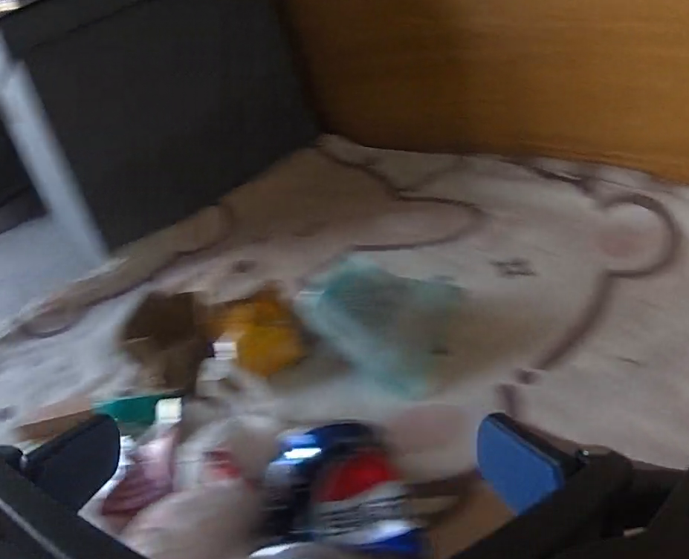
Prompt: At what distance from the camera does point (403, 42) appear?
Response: 57.9 centimeters

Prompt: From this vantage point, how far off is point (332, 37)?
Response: 66.3 centimeters

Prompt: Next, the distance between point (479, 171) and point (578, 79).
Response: 15.2 centimeters

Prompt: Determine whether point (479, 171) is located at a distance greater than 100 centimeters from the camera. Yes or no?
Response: no

